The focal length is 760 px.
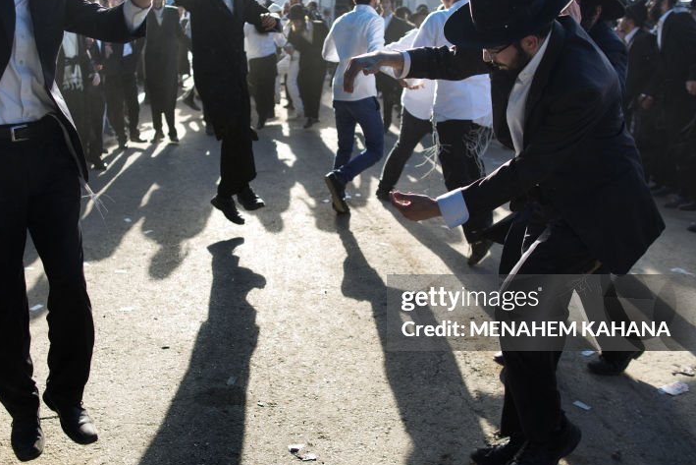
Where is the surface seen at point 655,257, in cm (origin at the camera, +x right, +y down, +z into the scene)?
(255, 20, 652)

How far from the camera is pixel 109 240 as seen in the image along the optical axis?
21.3ft

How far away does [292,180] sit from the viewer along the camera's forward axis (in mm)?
8895

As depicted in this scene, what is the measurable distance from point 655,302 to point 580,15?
2.14 metres

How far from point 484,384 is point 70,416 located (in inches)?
84.2

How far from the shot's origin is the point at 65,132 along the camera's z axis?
315cm

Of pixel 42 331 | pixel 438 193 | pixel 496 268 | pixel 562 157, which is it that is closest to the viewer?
pixel 562 157

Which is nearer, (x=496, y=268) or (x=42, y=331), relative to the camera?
(x=42, y=331)

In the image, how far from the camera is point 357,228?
6.98 metres

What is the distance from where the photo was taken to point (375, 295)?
5.36m

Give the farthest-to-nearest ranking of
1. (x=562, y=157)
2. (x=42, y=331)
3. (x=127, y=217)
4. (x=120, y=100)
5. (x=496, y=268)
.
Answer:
(x=120, y=100)
(x=127, y=217)
(x=496, y=268)
(x=42, y=331)
(x=562, y=157)

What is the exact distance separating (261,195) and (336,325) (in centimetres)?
362

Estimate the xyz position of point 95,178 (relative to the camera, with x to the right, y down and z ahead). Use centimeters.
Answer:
(-306, -65, 893)

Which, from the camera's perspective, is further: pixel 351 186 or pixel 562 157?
pixel 351 186

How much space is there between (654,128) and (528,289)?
6872 millimetres

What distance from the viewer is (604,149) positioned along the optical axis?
3.20 m

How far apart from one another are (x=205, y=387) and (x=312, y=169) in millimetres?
5783

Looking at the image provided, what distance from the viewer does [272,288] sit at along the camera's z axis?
543 centimetres

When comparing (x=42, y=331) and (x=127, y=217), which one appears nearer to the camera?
(x=42, y=331)

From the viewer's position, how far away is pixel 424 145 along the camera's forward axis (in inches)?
466

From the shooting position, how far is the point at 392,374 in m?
4.21

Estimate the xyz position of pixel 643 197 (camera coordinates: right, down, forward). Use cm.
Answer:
(123, -15, 326)

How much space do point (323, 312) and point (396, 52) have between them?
183cm
